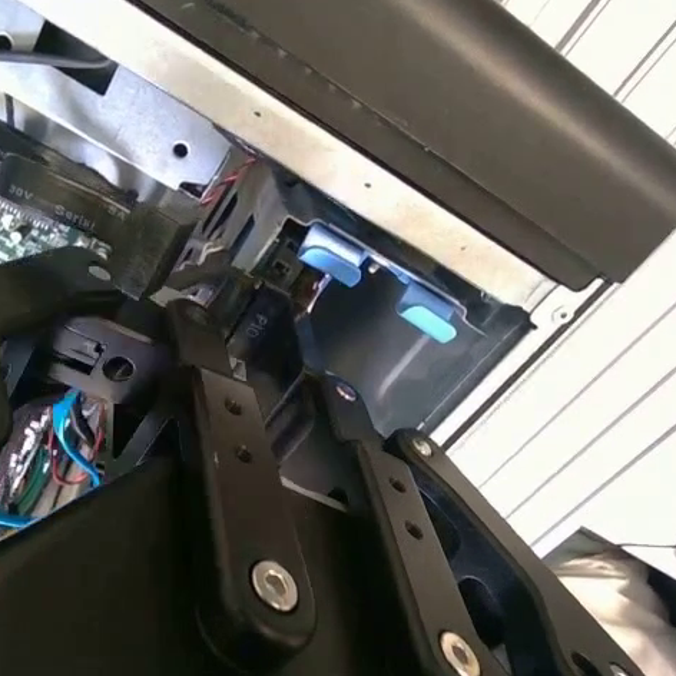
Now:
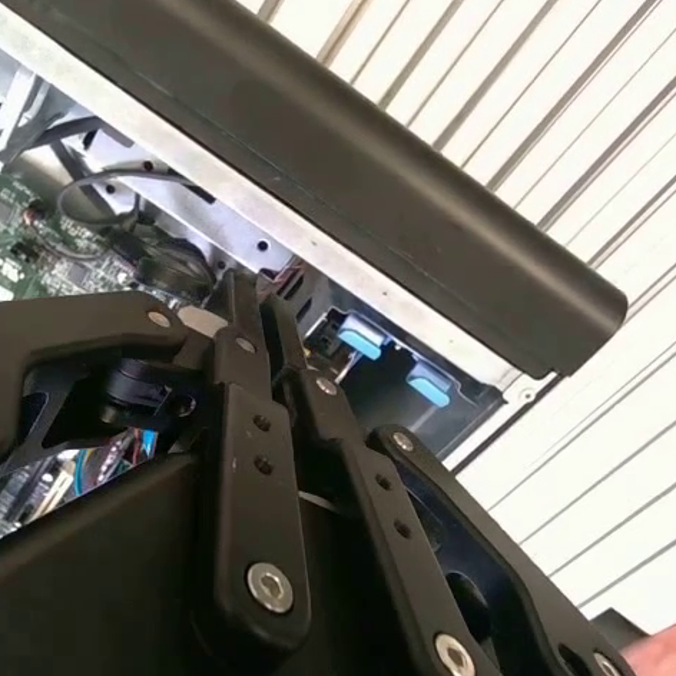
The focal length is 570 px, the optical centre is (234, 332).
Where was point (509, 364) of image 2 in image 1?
[540, 274]
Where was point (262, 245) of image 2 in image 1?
[180, 150]
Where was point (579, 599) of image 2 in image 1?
[551, 521]
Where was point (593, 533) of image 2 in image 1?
[566, 454]
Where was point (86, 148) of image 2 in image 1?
out of view
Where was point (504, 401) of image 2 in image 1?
[532, 326]
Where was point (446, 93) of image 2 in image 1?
out of view
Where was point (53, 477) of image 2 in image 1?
out of view
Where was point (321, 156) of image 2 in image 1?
out of view
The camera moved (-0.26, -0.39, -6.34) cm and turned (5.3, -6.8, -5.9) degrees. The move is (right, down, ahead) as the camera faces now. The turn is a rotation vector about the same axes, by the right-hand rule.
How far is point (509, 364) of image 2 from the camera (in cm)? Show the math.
Same point in image 1: (540, 274)
Lens distortion: small
Without the rotation = (540, 274) rotated by (-5.3, 6.8, 5.9) degrees = (634, 362)
Parallax in x = 634 − 509 = 125 px
Pixels from centre = 634 − 234 = 400 px
Depth = (focal length × move right − pixels from centre × move ahead) / parallax = (570 × (-0.26) − 400 × (-6.34)) / 125 = (-148.2 − (-2536)) / 125 = 2387.8 / 125 = 19.1 cm
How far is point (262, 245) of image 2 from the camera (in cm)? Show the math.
Same point in image 1: (180, 150)
Lens distortion: small
Without the rotation = (180, 150) rotated by (-5.3, 6.8, 5.9) degrees = (264, 206)
Parallax in y = 206 − 245 = -39 px
Pixels from centre = 206 − 332 = -126 px
Depth = (focal length × move down − pixels from centre × move ahead) / parallax = (570 × (-0.39) − (-126) × (-6.34)) / (-39) = (-222.3 − 798.84) / (-39) = -1021.14 / (-39) = 26.2 cm
